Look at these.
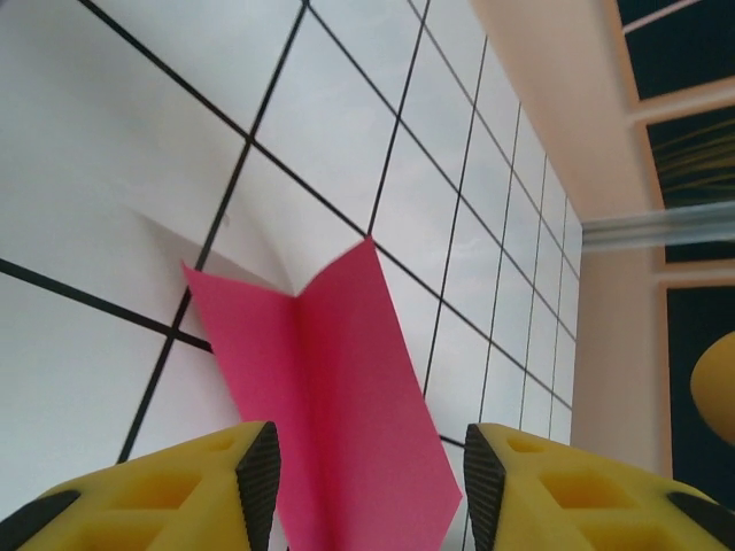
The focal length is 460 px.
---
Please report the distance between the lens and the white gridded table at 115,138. Around 171 mm
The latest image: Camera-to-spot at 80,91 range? Around 163 mm
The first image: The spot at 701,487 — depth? Around 573 mm
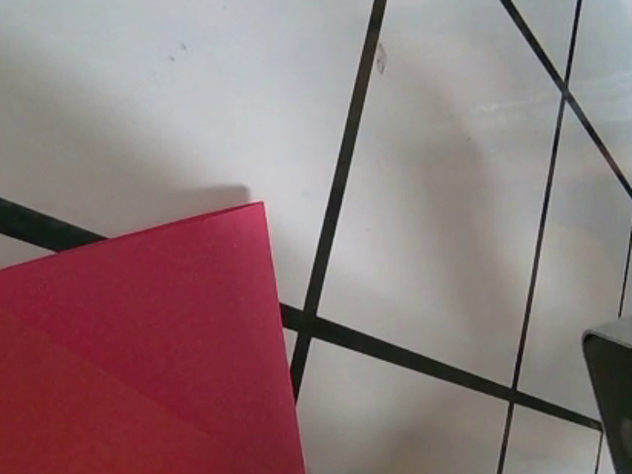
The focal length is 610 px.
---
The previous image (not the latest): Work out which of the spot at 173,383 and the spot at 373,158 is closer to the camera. The spot at 173,383
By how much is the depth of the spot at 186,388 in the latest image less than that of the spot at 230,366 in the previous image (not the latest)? 113 mm
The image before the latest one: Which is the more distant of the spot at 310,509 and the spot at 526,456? The spot at 310,509
